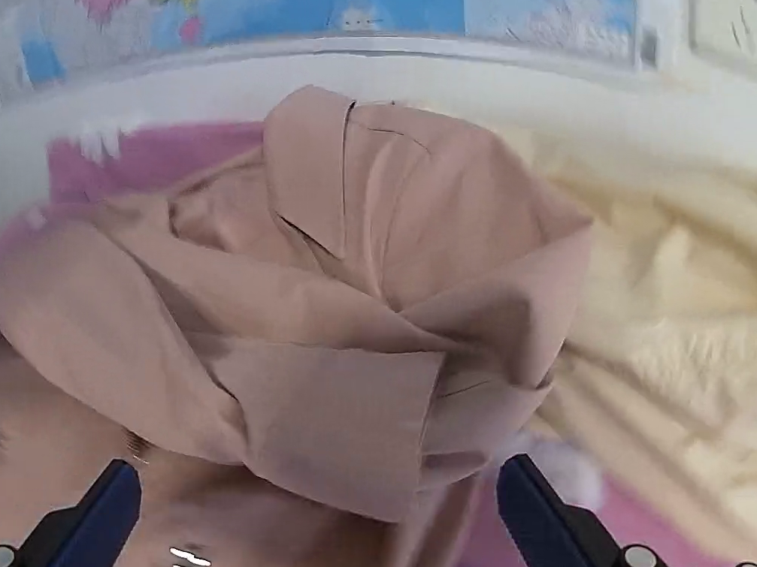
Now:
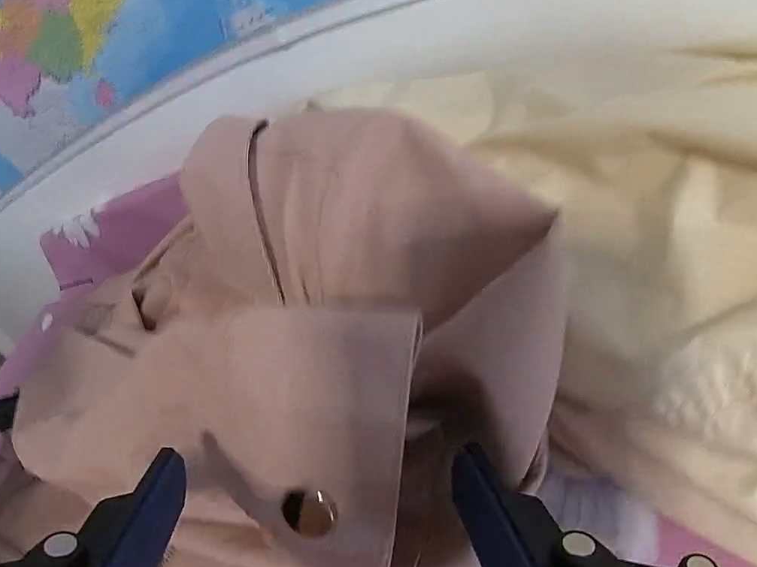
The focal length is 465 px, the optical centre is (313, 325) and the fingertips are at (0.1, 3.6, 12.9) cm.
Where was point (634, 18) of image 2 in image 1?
[655, 133]
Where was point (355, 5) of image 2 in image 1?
[449, 45]
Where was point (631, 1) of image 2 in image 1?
[657, 121]
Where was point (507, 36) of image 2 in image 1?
[555, 112]
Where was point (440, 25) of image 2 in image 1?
[507, 86]
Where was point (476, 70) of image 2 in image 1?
[528, 127]
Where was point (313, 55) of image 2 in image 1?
[399, 70]
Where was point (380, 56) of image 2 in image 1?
[450, 91]
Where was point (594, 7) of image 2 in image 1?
[628, 115]
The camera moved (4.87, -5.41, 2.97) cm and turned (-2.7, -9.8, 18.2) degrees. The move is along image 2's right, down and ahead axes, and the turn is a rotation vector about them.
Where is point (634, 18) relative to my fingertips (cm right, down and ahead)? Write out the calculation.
Same point in image 1: (655, 133)
Lens distortion: noticeable, but triangulation still works here
Corrected for the turn = (655, 133) rotated by (2.7, 9.8, -18.2) degrees = (707, -54)
Disparity in x = 707 - 634 = 73 px
Pixels from centre = 707 - 313 = 394 px
Depth = (focal length · move right - pixels from centre · move ahead) / disparity = (465 · 4.87 - 394 · 2.97) / 73 = (2264.55 - 1170.18) / 73 = 1094.37 / 73 = 15.0 cm
Right of the camera ≈ 16.0 cm
Down from the camera ≈ -15.3 cm
Offset = (right, down, depth) - fingertips = (16.0, -15.3, 15.0) - (0.1, 3.6, 12.9) = (15.9, -18.9, 2.1) cm
Between the fingers? no
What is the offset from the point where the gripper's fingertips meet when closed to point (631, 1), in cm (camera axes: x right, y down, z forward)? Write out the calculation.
Same point in image 1: (657, 121)
Lens distortion: noticeable, but triangulation still works here
Corrected for the turn = (657, 121) rotated by (2.7, 9.8, -18.2) degrees = (705, -68)
Disparity in x = 705 - 631 = 74 px
Pixels from centre = 705 - 313 = 392 px
Depth = (focal length · move right - pixels from centre · move ahead) / disparity = (465 · 4.87 - 392 · 2.97) / 74 = (2264.55 - 1164.24) / 74 = 1100.31 / 74 = 14.9 cm
Right of the camera ≈ 16.2 cm
Down from the camera ≈ -16.5 cm
Offset = (right, down, depth) - fingertips = (16.2, -16.5, 14.9) - (0.1, 3.6, 12.9) = (16.1, -20.1, 2.0) cm
Between the fingers? no
